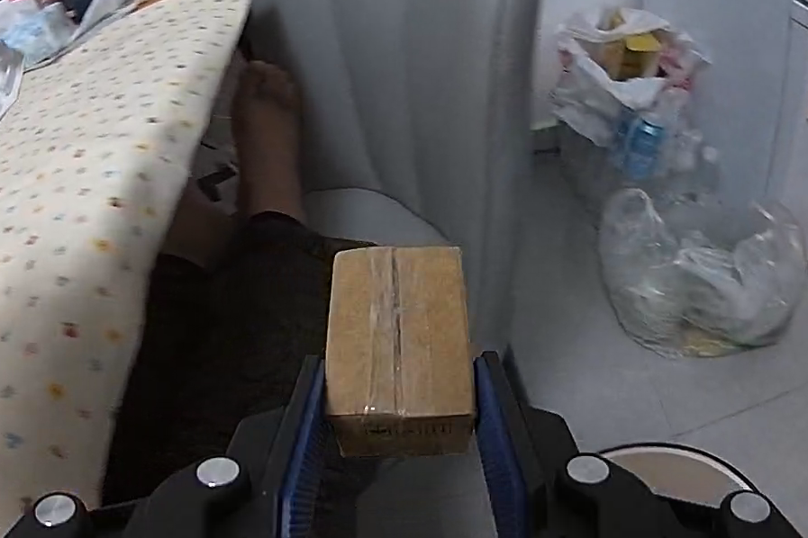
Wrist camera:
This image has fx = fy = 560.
[request] Guess the length of the small taped cardboard box @ column 401, row 348. (Unit: cm)
[reply] 4.9
[request] Before the grasp: does the small taped cardboard box @ column 401, row 348 fit within a 4.7 centimeters grip aperture?
[reply] Yes
[request] From the camera, how far is the small taped cardboard box @ column 401, row 348? (Unit: cm)
[reply] 11.6
